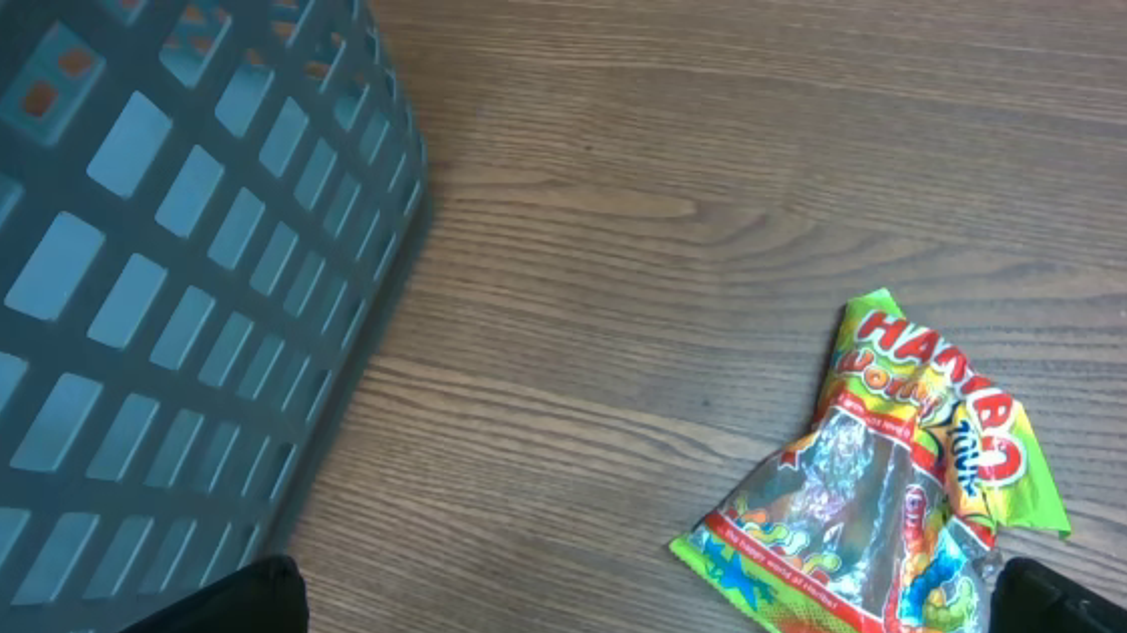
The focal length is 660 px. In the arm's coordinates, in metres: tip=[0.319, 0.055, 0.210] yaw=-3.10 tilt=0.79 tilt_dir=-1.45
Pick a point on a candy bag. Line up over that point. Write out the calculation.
Candy bag: pixel (844, 545)
Where the gripper would land: (673, 593)
Error right in the picture ≈ 0.071 m
Error up in the picture ≈ 0.018 m
Picture right, in the arm's axes = (cos(yaw), sin(yaw)) = (cos(-3.10), sin(-3.10)) = (-0.999, -0.042)
Picture up, in the arm's axes = (-sin(yaw), cos(yaw)) = (0.042, -0.999)
Move = error right × picture right + error up × picture up = 0.071 × (-0.999, -0.042) + 0.018 × (0.042, -0.999) = (-0.070, -0.021) m
New position = tip + move = (0.319, 0.055) + (-0.070, -0.021) = (0.249, 0.034) m
Length of the move = √((-0.070)² + (-0.021)²) = 0.073 m
Lined up already (within 0.02 m)? 0.073 ≥ 0.02, so no
